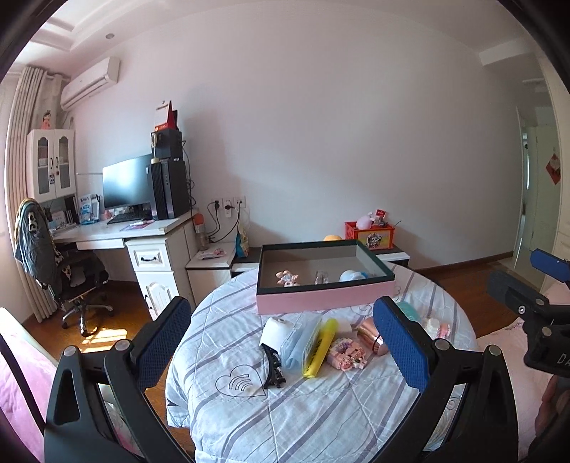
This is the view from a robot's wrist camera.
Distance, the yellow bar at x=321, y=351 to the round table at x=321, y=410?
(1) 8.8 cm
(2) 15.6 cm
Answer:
(1)
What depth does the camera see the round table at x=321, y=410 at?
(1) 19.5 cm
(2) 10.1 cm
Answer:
(1)
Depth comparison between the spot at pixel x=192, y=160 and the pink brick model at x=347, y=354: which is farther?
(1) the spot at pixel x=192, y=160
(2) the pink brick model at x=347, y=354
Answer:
(1)
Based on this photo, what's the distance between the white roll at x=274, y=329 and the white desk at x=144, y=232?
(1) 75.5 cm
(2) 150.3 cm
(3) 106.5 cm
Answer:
(3)
